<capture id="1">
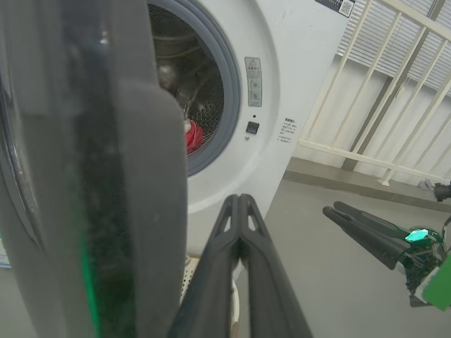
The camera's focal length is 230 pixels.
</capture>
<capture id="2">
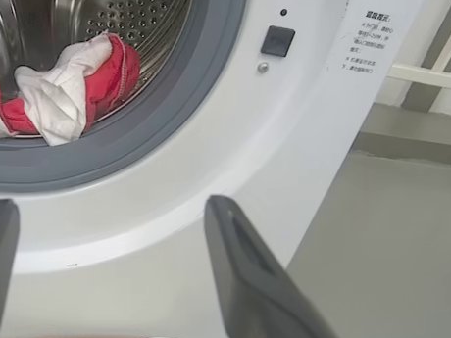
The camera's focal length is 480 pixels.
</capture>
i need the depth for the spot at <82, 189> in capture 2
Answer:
0.41 m
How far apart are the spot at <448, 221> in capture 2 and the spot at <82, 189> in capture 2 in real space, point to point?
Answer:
1.07 m
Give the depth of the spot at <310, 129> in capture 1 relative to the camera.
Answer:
1.43 m
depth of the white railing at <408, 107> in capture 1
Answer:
1.26 m
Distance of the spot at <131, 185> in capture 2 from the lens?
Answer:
0.42 m
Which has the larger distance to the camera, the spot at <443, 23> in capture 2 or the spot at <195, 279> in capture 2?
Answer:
the spot at <443, 23> in capture 2
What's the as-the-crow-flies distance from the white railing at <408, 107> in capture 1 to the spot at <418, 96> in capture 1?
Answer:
0.10 m
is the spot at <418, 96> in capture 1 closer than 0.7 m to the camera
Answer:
no
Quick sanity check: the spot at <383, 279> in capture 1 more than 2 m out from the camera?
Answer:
no
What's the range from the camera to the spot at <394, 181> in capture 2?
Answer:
1.37 m
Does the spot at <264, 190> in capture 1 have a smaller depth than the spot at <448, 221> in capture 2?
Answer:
yes
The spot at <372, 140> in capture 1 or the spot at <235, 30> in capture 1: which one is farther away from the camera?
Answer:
the spot at <372, 140> in capture 1
